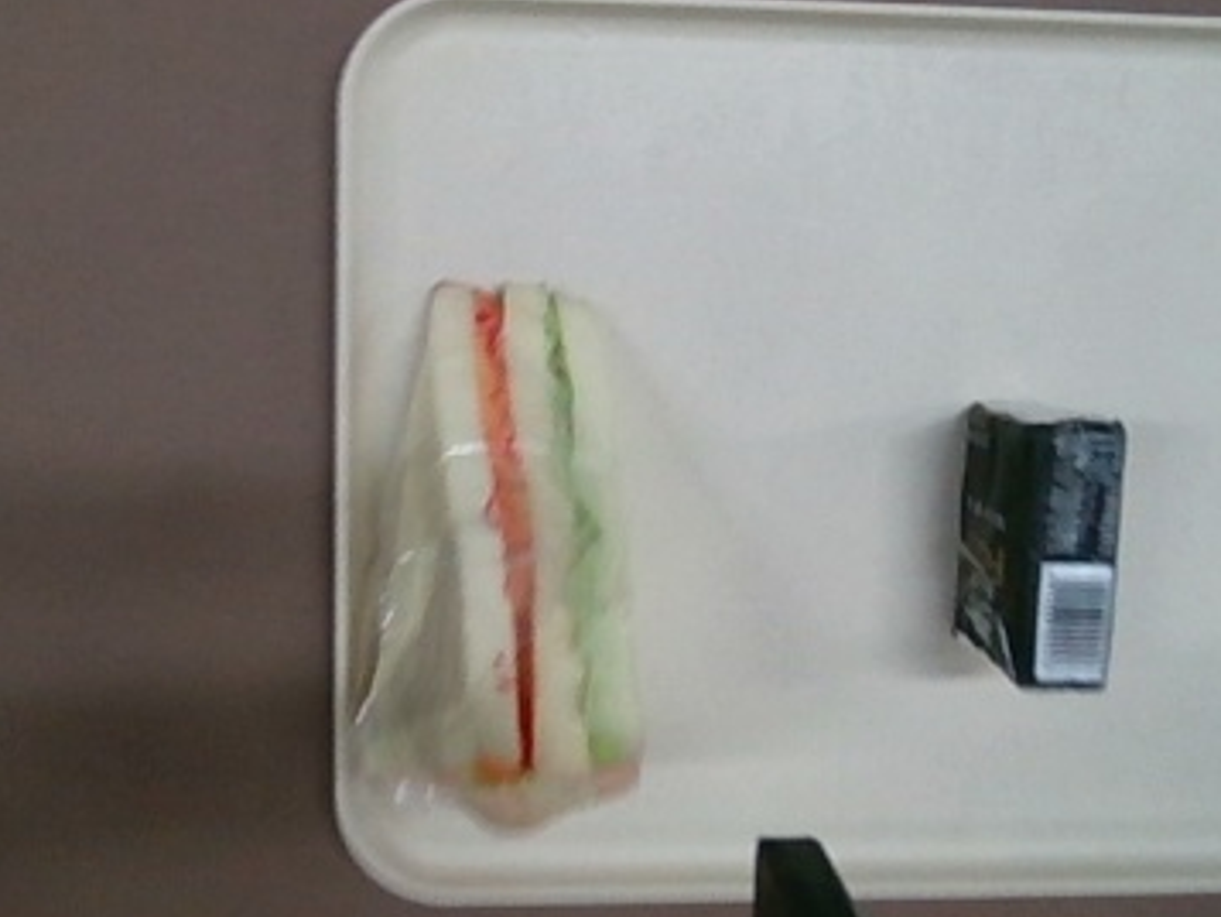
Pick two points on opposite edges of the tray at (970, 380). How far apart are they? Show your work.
Physical size ~ 26.6 cm
Endpoints: (966, 899), (974, 12)
Size in pixels = sqrt((974 - 966)**2 + (899 - 12)**2) = 887 px
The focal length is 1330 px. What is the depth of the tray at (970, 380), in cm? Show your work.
Depth = focal length * physical size / size in pixels = 1330 * 26.6 / 887 = 39.9 cm
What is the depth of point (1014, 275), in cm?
39.2
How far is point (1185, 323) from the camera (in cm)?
39.6
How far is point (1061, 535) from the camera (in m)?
0.344
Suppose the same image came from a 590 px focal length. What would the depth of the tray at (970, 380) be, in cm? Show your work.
Depth = focal length * physical size / size in pixels = 590 * 26.6 / 887 = 17.7 cm
